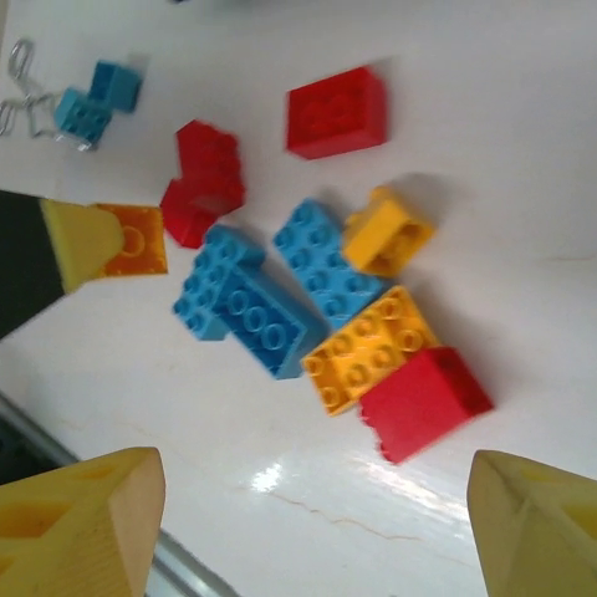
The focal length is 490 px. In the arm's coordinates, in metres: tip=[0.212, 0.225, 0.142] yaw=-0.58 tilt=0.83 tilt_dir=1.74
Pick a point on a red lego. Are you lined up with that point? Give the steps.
Red lego: pixel (432, 394)
Where the gripper would land if lowered vertically: (507, 409)
Gap right in the picture ≈ -0.019 m
Gap up in the picture ≈ 0.007 m
Picture right, in the arm's axes = (cos(yaw), sin(yaw)) = (cos(-0.58), sin(-0.58)) = (0.836, -0.548)
Picture up, in the arm's axes = (-sin(yaw), cos(yaw)) = (0.548, 0.836)
Move = gap right × picture right + gap up × picture up = -0.019 × (0.836, -0.548) + 0.007 × (0.548, 0.836) = (-0.012, 0.016) m
Target = tip + move = (0.212, 0.225) + (-0.012, 0.016) = (0.200, 0.241) m
Distance to move = √((-0.012)² + 0.016²) = 0.02000 m
Lined up (within 0.02 m)? 0.02000 ≥ 0.02, so no
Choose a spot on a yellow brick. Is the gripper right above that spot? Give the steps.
Yellow brick: pixel (384, 233)
Where the gripper would land if lowered vertically: (507, 409)
Gap right in the picture ≈ -0.038 m
Gap up in the picture ≈ 0.072 m
Picture right, in the arm's axes = (cos(yaw), sin(yaw)) = (cos(-0.58), sin(-0.58)) = (0.836, -0.548)
Picture up, in the arm's axes = (-sin(yaw), cos(yaw)) = (0.548, 0.836)
Move = gap right × picture right + gap up × picture up = -0.038 × (0.836, -0.548) + 0.072 × (0.548, 0.836) = (0.008, 0.081) m
Target = tip + move = (0.212, 0.225) + (0.008, 0.081) = (0.220, 0.306) m
Distance to move = √(0.008² + 0.081²) = 0.081 m
Lined up (within 0.02 m)? 0.081 ≥ 0.02, so no
